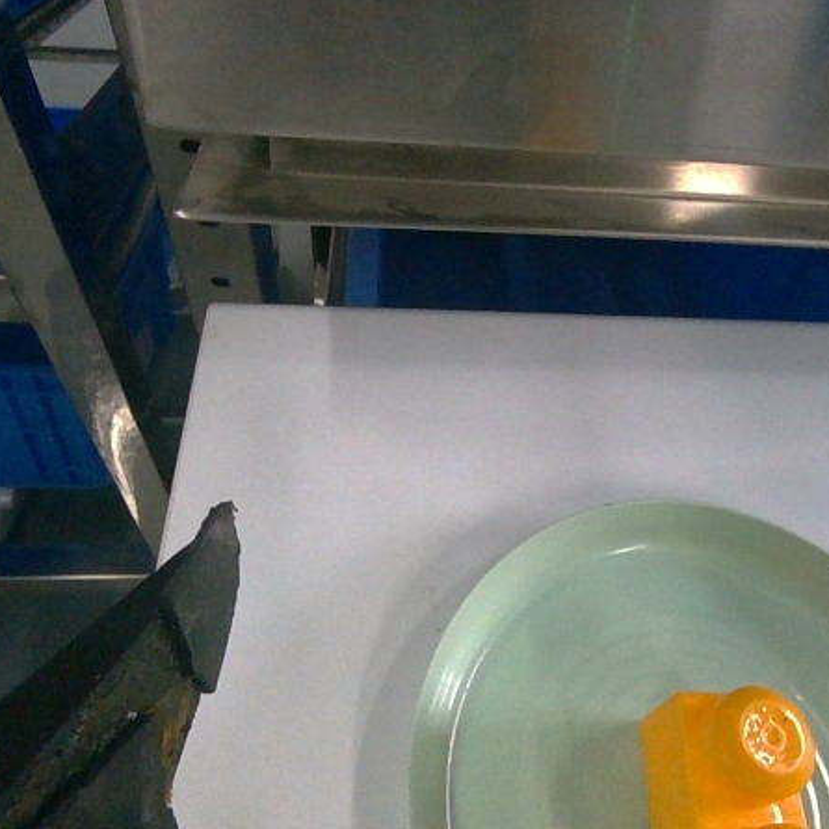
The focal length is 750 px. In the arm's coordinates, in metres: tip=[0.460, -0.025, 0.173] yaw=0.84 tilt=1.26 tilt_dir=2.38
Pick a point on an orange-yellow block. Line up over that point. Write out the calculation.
Orange-yellow block: at (729, 759)
Going straight down, the gripper lands at: (459, 824)
Offset right in the image ≈ 0.063 m
Offset up in the image ≈ 0.004 m
Image right, in the arm's axes = (cos(yaw), sin(yaw)) = (cos(0.84), sin(0.84)) = (0.667, 0.745)
Image up, in the arm's axes = (-sin(yaw), cos(yaw)) = (-0.745, 0.667)
Move = offset right × image right + offset up × image up = 0.063 × (0.667, 0.745) + 0.004 × (-0.745, 0.667) = (0.039, 0.050) m
New position = tip + move = (0.460, -0.025) + (0.039, 0.050) = (0.499, 0.025) m
Length of the move = √(0.039² + 0.050²) = 0.063 m
Lined up before the move (within 0.02 m)? 0.063 ≥ 0.02, so no
